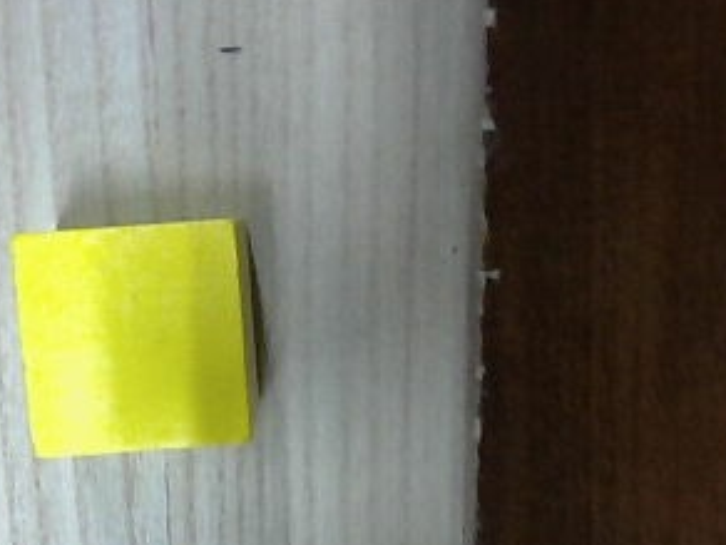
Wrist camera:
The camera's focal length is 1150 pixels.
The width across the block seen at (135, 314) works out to five centimetres.
